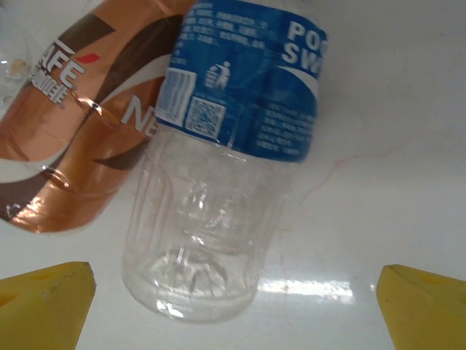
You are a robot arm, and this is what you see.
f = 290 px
As a shutter curtain closes across the frame starting from the right, which is hidden last, the Pocari Sweat bottle located at 237,109 or the brown bottle located at 78,127?
the brown bottle
With pixel x increasing to the right, is the brown bottle located at 78,127's x-coordinate minus the image centre's x positive or negative?
negative
